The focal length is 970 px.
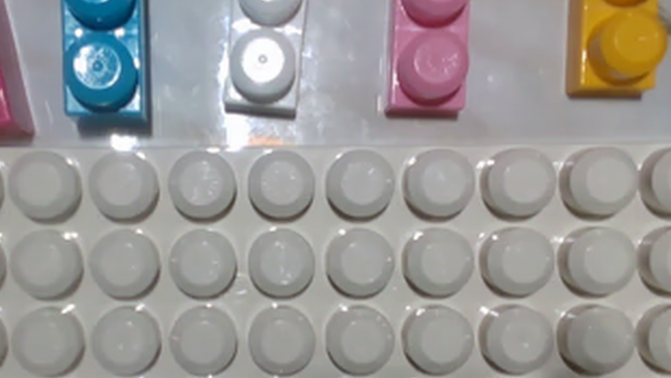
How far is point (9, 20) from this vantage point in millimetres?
418

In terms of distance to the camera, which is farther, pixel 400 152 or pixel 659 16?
pixel 659 16

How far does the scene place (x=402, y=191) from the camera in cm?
40.5

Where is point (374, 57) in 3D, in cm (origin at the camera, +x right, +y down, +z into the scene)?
(1.6, -5.7, 43.3)

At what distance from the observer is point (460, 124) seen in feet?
1.425

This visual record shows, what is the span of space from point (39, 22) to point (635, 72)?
24.8 centimetres

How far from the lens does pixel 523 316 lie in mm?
400

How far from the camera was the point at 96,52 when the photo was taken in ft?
1.208

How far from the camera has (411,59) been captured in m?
0.397

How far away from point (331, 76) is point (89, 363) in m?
0.160

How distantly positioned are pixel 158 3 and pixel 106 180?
0.296 ft

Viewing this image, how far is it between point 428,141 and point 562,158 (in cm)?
5.7

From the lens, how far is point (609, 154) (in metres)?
0.399

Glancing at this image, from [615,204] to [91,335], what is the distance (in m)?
0.214

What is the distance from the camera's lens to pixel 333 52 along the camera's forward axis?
0.431 meters

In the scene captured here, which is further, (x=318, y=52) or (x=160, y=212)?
(x=318, y=52)

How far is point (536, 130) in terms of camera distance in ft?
1.434

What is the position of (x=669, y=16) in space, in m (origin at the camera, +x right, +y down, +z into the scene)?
(0.143, -0.073, 0.445)

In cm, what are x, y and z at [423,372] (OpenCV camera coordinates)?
(3.6, 7.5, 39.9)

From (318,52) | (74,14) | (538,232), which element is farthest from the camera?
(318,52)

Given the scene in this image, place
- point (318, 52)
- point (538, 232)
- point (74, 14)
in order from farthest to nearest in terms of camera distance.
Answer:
point (318, 52)
point (538, 232)
point (74, 14)

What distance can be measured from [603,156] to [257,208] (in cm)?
13.7

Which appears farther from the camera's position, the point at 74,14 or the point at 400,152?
the point at 400,152
